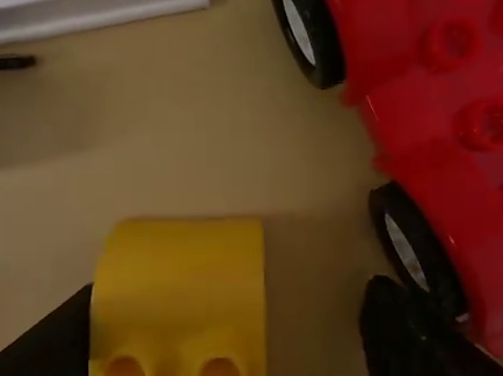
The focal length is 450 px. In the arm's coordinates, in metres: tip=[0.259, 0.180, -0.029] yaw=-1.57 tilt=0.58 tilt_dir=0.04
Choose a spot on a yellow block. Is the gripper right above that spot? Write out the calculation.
Yellow block: pixel (181, 324)
Where the gripper would land: (237, 305)
Error right in the picture ≈ -0.009 m
Error up in the picture ≈ 0.001 m
Picture right, in the arm's axes = (cos(yaw), sin(yaw)) = (cos(-1.57), sin(-1.57)) = (0.001, -1.000)
Picture up, in the arm's axes = (-sin(yaw), cos(yaw)) = (1.000, 0.001)
Move = error right · picture right + error up · picture up = -0.009 · (0.001, -1.000) + 0.001 · (1.000, 0.001) = (0.001, 0.009) m
Target = tip + move = (0.259, 0.180) + (0.001, 0.009) = (0.260, 0.189) m
Distance to move = √(0.001² + 0.009²) = 0.009 m
Lined up (within 0.02 m)? 0.009 < 0.02, so yes
